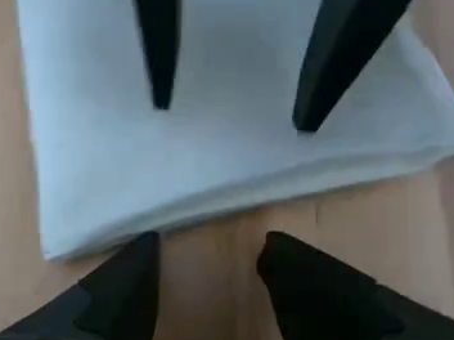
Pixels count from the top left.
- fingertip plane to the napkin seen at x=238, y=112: 2.2 centimeters
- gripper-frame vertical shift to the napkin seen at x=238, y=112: up 3.3 centimeters
